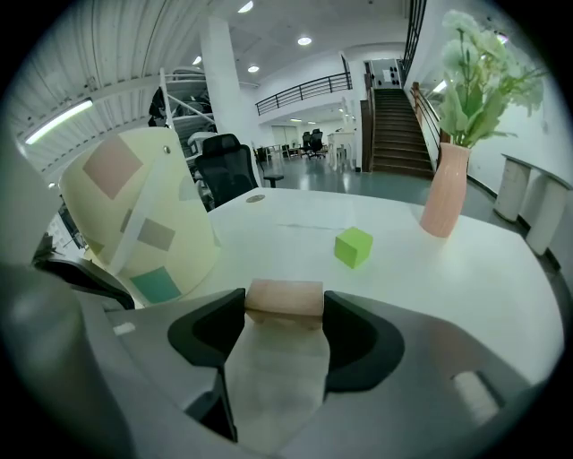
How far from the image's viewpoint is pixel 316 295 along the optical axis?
0.285 ft

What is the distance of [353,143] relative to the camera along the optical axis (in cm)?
212.7

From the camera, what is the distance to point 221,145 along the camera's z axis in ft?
3.408

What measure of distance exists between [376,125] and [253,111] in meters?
5.466

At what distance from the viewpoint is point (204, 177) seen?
1.029m

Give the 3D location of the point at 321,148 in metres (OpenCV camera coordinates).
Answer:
(1.329, -2.750, 4.405)

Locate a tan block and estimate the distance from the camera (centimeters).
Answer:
(286, 297), 8.9 centimeters

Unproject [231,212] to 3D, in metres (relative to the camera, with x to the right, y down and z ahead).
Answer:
(-0.133, -0.030, 0.324)

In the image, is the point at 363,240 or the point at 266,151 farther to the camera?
the point at 266,151

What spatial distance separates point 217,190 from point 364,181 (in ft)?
6.583

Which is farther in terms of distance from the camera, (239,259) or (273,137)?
(273,137)

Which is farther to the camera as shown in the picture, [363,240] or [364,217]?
[364,217]

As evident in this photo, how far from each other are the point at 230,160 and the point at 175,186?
47.47 inches

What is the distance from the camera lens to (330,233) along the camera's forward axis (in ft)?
0.629

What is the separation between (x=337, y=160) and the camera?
7.830 ft

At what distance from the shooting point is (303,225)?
0.223m

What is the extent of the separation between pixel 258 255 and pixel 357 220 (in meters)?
0.164

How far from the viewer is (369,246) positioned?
0.129 m
